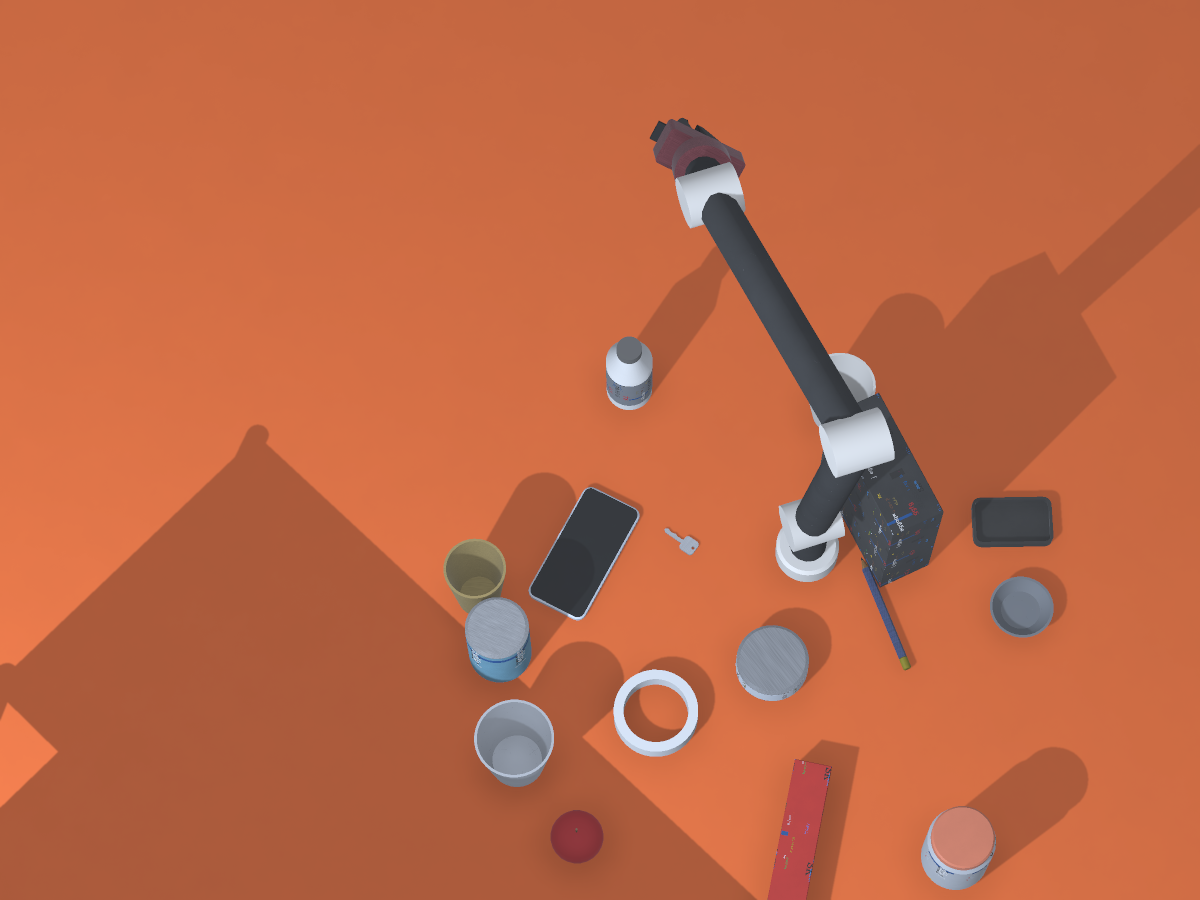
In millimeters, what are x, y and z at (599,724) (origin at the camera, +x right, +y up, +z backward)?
(-1, -322, -3754)

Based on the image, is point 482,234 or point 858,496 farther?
point 482,234

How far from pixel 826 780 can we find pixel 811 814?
44 mm

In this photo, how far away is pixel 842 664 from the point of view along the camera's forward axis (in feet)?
12.39

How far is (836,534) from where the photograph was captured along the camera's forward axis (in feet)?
12.12

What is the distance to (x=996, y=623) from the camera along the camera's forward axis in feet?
12.38

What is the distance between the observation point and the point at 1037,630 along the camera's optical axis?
3.77m

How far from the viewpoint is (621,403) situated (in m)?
3.87

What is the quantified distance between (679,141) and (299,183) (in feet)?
2.06

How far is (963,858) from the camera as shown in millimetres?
3584

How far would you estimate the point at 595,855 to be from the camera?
12.058 ft

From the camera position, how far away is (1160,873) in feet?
12.10

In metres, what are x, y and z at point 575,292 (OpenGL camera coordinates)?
(-0.030, 0.194, -3.938)

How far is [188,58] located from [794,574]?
1.02 m

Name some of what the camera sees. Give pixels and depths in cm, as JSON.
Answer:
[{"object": "key", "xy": [684, 543], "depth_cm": 382.5}, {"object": "pencil", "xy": [885, 616], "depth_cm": 378.5}]

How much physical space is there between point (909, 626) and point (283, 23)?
1110 millimetres

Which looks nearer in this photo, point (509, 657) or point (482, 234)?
point (509, 657)
